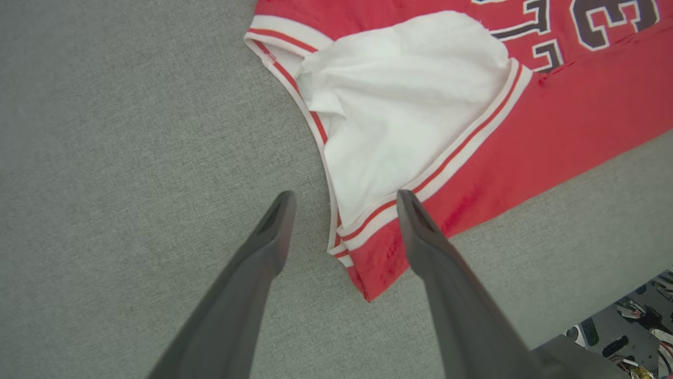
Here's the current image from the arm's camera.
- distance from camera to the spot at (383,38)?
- About 16.0 centimetres
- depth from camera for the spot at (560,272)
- About 19.5 centimetres
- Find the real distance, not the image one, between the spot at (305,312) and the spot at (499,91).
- About 19.5 centimetres
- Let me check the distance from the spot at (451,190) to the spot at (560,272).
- About 12.6 centimetres
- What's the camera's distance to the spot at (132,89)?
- About 16.5 centimetres
